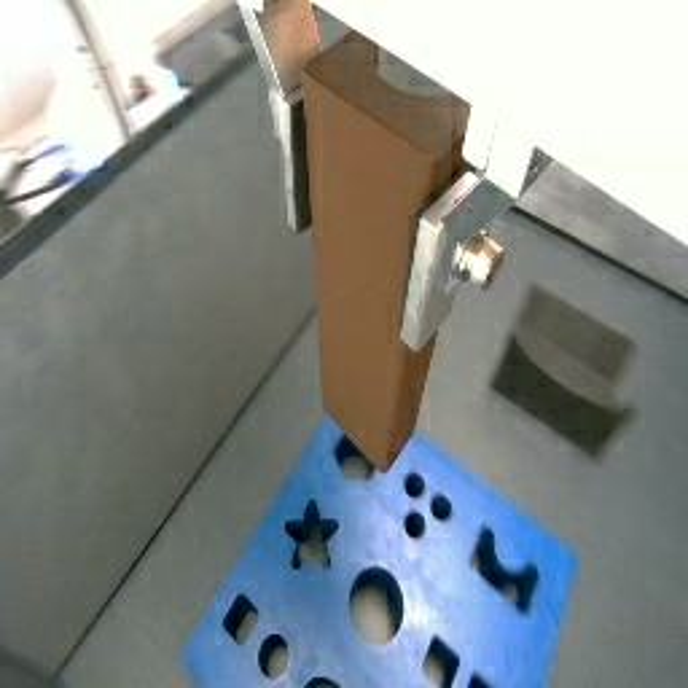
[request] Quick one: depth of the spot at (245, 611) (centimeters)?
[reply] Roughly 35.7 cm.
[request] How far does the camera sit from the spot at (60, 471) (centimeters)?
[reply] 35.3 cm.
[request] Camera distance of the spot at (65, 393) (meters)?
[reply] The depth is 0.356 m.
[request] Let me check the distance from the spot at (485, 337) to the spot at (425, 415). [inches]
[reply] approx 4.5 in
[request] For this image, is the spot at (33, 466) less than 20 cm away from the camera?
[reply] no
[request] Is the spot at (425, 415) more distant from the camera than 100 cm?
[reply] no
